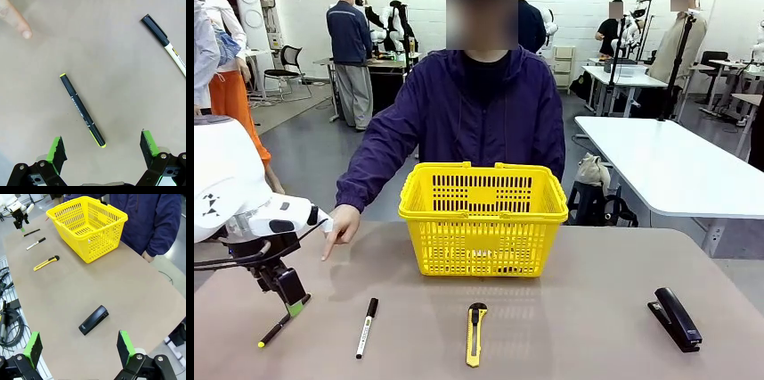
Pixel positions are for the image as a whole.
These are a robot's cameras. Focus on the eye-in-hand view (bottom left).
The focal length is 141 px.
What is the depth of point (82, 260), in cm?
67.0
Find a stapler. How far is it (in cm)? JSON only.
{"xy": [94, 319], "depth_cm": 45.8}
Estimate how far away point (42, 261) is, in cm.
72.1
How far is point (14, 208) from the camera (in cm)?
63.3
